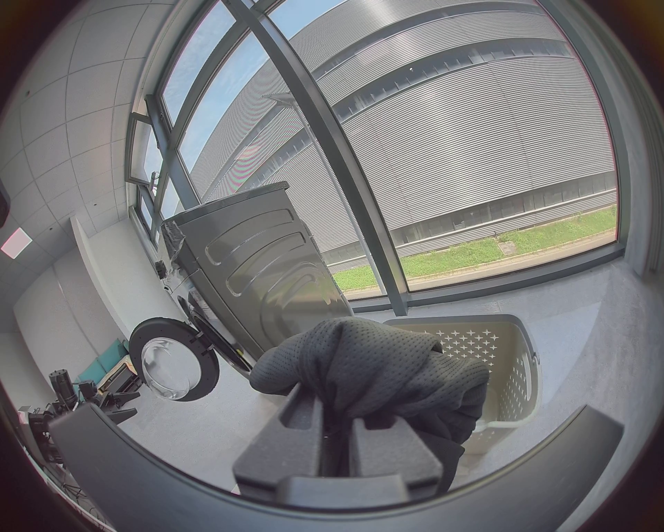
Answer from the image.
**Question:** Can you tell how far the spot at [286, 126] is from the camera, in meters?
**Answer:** 0.769 m.

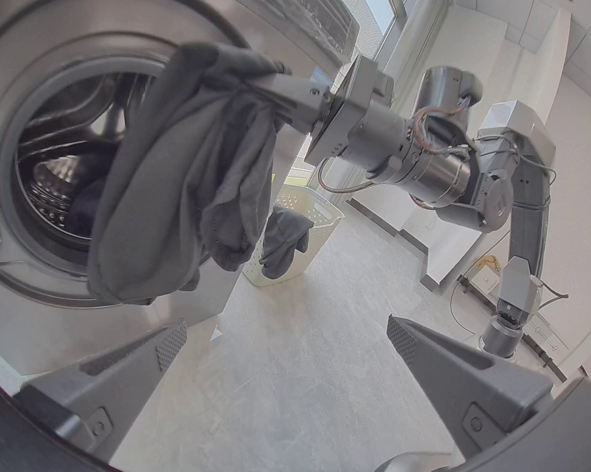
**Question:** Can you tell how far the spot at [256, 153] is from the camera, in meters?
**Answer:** 0.156 m.

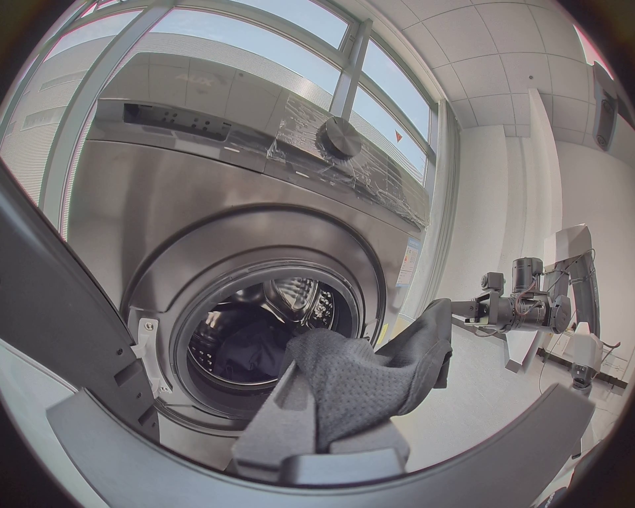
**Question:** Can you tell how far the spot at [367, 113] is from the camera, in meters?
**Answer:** 1.098 m.

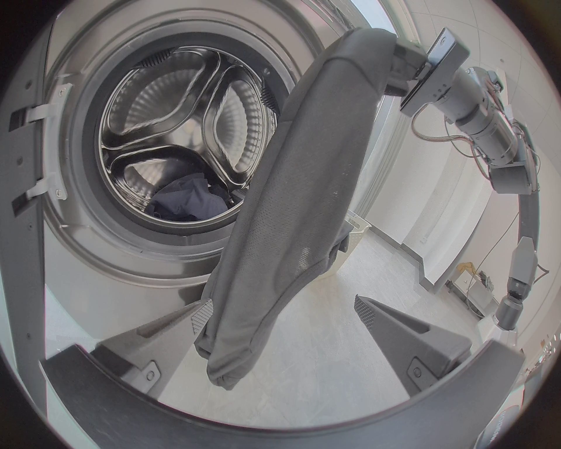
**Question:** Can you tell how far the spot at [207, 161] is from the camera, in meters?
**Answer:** 0.406 m.

